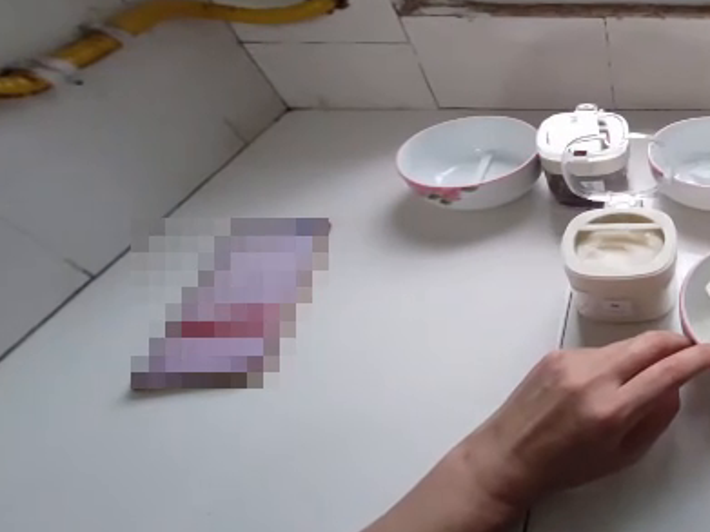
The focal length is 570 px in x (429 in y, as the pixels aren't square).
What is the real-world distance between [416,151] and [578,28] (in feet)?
0.706

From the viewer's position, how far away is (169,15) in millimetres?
584

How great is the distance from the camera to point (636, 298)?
369 mm

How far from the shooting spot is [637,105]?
1.819 feet

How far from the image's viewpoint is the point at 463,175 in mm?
550

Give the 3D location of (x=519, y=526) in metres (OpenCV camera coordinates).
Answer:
(0.084, 0.177, 0.354)

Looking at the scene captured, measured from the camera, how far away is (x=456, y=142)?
0.551 m

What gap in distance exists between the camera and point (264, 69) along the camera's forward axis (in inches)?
27.04

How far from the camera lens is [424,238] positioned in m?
0.566

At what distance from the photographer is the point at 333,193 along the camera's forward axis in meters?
0.633

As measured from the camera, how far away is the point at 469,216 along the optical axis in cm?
54.6

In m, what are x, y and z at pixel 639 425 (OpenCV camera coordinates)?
(0.130, 0.113, 0.301)

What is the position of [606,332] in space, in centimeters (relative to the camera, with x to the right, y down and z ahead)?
(15.5, 7.2, 40.8)
